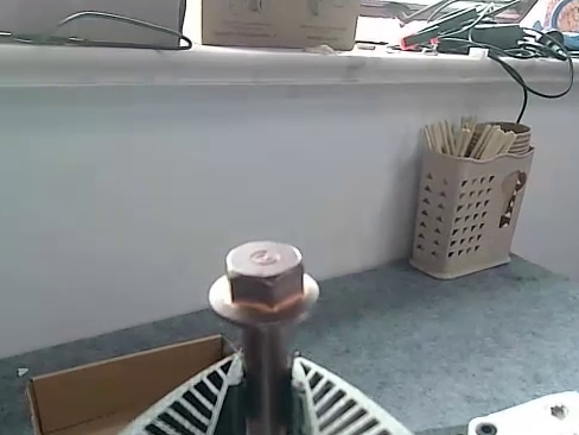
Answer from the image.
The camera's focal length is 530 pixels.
From which side should air be blown at the perforated beige holder at pixel (469,196) to move it away from the photo's middle, left or right?
Answer: Left
For a close-range photo scan at the same distance, which of the bare bolt at pixel (263,270) or the perforated beige holder at pixel (469,196) would take more shots to cover completely?
Answer: The perforated beige holder
